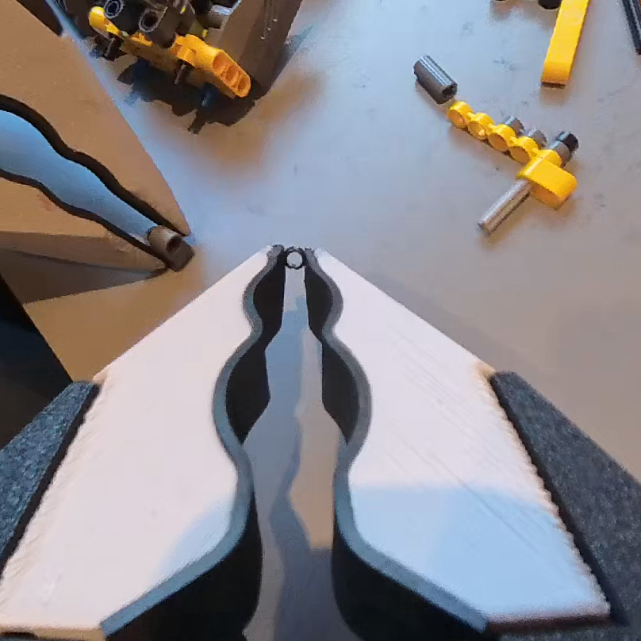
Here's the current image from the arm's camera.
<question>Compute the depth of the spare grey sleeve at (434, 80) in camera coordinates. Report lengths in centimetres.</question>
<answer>~21.0 cm</answer>
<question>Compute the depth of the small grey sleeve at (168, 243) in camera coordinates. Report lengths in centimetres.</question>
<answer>~19.6 cm</answer>
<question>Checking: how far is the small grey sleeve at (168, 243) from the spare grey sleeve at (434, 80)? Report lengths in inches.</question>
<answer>~4.0 in</answer>
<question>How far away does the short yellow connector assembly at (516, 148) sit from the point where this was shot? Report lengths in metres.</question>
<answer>~0.194 m</answer>
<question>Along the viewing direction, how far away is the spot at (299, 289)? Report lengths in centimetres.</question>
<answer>~19.1 cm</answer>
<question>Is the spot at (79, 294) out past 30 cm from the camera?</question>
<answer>no</answer>
